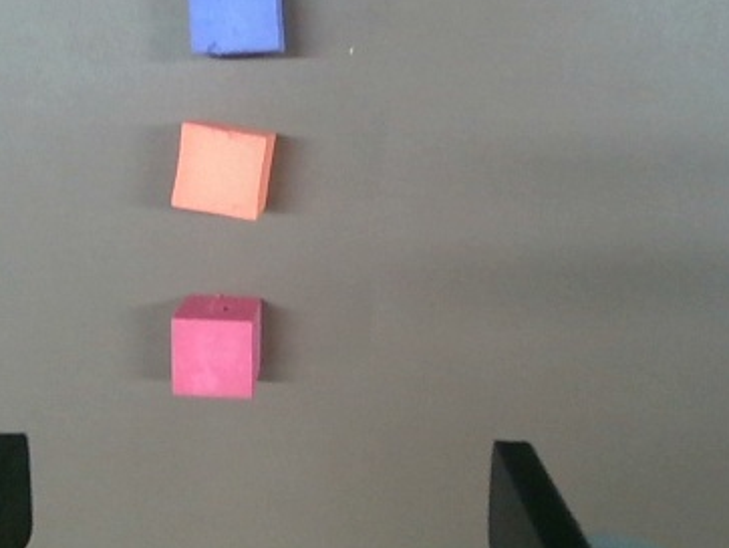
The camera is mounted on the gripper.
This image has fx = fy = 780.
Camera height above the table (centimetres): 60.2
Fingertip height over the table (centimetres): 44.9
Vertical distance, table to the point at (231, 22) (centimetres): 5.7
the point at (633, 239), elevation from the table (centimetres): 0.0
